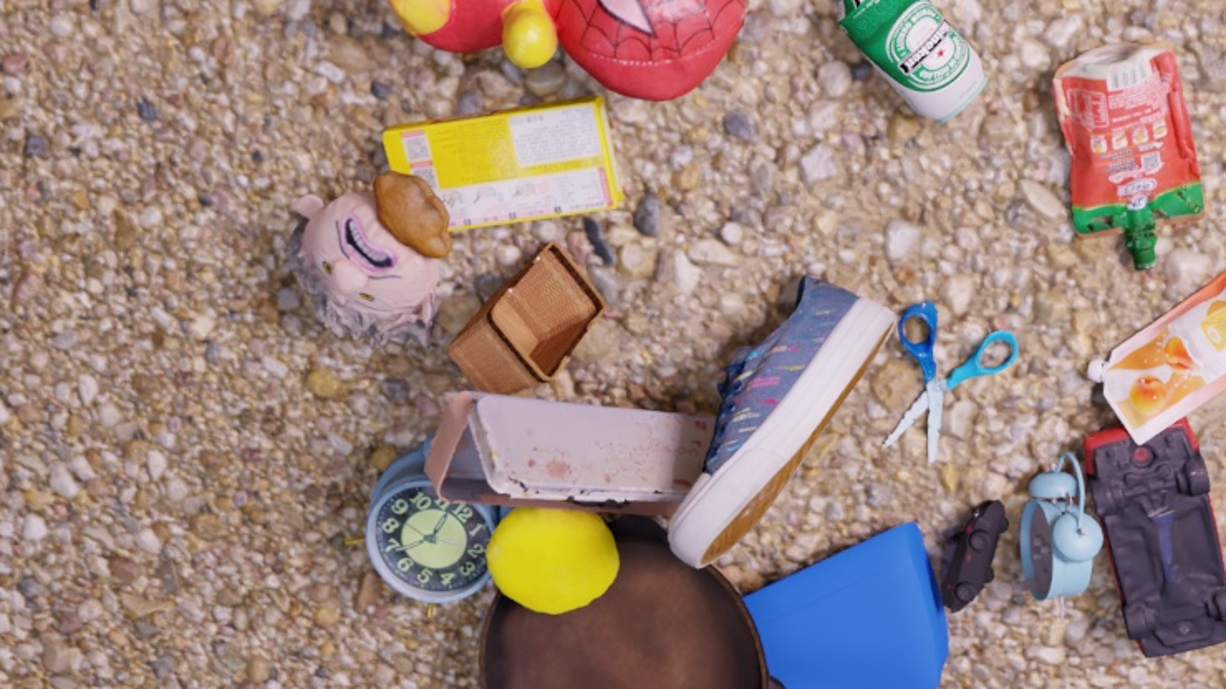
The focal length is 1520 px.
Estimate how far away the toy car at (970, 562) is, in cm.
112.8
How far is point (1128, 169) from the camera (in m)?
0.976
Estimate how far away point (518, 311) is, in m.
1.016
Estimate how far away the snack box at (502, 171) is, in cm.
103.8
